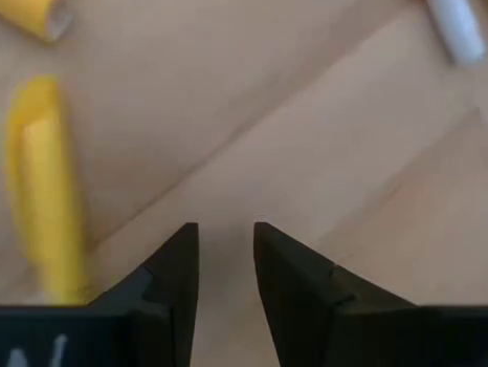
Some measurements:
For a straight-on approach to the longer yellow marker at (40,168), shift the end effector 5 centimetres left and 3 centimetres up.
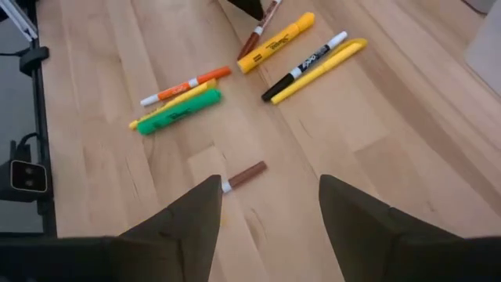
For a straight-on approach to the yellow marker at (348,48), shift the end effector 11 centimetres right and 6 centimetres up.
